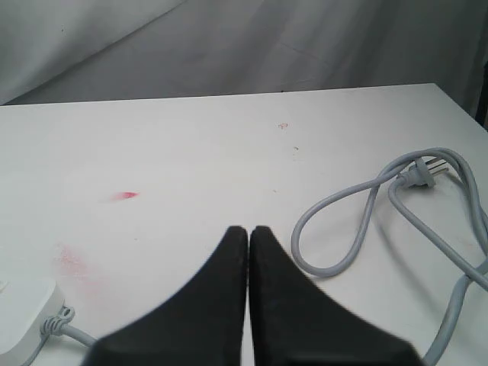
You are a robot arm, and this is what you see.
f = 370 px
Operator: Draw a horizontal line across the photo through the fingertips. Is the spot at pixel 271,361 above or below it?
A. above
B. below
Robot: B. below
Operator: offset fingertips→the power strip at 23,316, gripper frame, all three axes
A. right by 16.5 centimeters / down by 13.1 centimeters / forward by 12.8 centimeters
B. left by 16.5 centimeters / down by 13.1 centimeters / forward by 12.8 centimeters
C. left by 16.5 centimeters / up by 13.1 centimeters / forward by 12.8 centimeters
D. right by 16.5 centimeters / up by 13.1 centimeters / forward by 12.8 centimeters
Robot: B. left by 16.5 centimeters / down by 13.1 centimeters / forward by 12.8 centimeters
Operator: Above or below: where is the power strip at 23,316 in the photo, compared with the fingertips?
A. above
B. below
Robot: B. below
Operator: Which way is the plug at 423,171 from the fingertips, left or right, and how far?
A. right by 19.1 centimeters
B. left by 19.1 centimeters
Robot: A. right by 19.1 centimeters
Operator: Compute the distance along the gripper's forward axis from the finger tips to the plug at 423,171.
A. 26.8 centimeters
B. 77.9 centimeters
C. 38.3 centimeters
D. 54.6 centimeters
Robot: A. 26.8 centimeters
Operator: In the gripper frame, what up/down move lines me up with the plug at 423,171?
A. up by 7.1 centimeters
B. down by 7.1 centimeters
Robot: B. down by 7.1 centimeters
